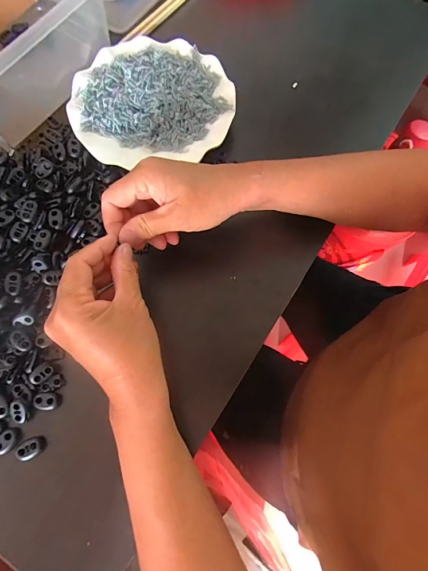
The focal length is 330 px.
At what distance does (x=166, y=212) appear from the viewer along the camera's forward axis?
0.269 metres

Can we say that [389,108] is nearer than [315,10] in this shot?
Yes

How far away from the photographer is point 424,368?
25.0 cm

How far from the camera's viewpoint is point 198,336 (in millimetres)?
400

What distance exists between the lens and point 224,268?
401mm

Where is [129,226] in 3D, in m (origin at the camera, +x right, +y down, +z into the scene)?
(-0.072, -0.050, 0.279)

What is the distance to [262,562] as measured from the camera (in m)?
0.517

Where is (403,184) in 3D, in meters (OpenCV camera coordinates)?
(0.172, -0.092, 0.299)

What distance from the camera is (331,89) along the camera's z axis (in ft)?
1.391

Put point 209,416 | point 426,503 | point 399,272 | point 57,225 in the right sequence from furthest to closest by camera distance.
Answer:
point 399,272
point 209,416
point 57,225
point 426,503

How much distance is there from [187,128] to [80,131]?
119 millimetres

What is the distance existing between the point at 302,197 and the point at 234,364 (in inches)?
8.24

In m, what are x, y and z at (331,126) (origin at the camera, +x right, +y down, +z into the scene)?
(0.155, -0.210, 0.434)

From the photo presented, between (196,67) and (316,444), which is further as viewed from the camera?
(196,67)

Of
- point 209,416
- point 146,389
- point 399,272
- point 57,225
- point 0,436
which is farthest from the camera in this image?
point 399,272

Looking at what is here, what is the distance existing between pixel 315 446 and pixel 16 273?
32.0 cm

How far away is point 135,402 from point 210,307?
0.606 feet

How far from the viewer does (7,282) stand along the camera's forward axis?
0.300m

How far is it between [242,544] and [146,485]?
0.407 m

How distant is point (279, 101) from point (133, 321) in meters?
0.342

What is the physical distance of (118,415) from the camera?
0.799 ft

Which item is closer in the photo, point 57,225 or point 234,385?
point 57,225

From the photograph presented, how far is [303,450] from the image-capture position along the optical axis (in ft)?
1.035
